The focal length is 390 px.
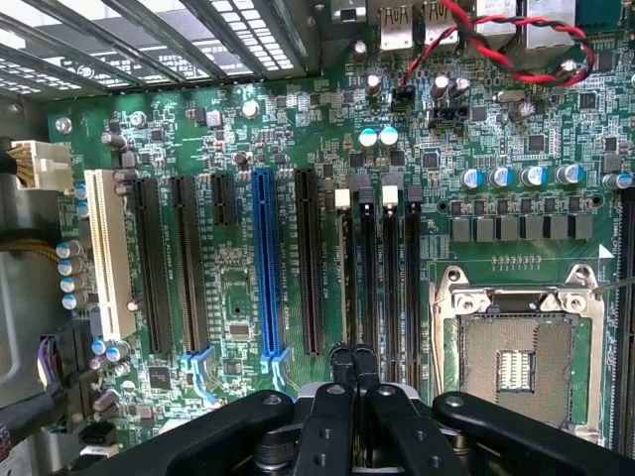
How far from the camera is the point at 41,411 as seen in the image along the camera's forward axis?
6.11 inches

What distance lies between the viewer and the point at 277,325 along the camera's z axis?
0.19 metres

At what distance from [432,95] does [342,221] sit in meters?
0.07

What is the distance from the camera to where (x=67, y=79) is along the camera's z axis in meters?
0.17

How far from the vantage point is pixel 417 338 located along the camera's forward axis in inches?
7.35

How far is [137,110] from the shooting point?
0.20 meters

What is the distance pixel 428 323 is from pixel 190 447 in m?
0.13

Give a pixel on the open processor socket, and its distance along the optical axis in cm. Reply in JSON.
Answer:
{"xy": [516, 357], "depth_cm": 18.4}

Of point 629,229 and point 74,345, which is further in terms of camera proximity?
point 74,345

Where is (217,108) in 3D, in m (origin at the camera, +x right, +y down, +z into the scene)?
(-0.048, -0.065, 0.190)

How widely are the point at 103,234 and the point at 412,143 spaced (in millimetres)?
154

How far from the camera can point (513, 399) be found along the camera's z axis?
0.607 ft

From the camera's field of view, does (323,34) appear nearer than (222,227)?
Yes

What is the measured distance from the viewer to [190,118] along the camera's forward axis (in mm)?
192

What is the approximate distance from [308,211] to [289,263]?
0.03 meters

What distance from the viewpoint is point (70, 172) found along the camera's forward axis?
0.20 m

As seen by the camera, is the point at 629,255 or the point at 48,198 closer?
the point at 629,255

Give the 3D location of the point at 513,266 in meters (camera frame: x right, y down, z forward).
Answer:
(0.091, 0.011, 0.180)
